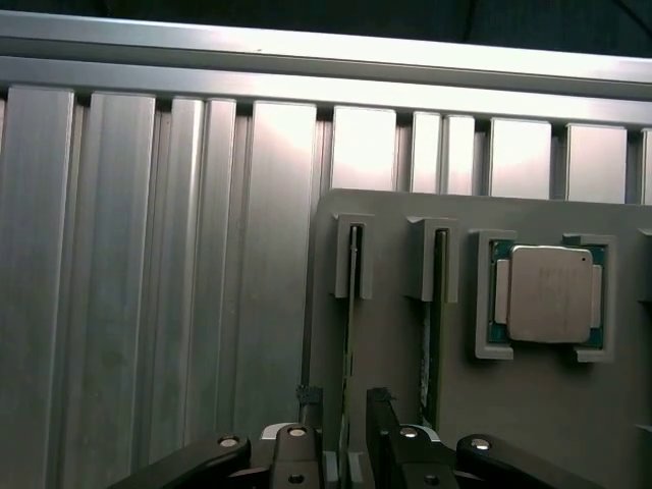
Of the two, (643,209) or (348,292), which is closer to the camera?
(348,292)

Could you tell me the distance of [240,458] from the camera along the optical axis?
0.096m

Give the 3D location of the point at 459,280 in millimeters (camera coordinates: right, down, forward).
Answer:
(64, 15, 189)

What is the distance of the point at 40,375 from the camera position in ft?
0.621

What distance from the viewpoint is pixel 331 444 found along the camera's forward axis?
0.188 m

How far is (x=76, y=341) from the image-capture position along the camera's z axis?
19.1cm

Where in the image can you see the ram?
[354,307]

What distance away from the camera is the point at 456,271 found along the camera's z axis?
0.167 meters

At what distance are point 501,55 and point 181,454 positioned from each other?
22.2cm

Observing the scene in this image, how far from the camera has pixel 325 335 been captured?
0.191 metres

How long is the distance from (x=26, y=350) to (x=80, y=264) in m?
0.048

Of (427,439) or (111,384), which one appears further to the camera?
(111,384)

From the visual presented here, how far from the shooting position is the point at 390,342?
0.618ft

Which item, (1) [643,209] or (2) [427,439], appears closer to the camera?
(2) [427,439]

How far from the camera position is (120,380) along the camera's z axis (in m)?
0.191

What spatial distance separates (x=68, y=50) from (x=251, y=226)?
126mm

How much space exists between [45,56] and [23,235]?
9.0cm

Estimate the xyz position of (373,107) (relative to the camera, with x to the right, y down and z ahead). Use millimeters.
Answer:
(24, -71, 201)
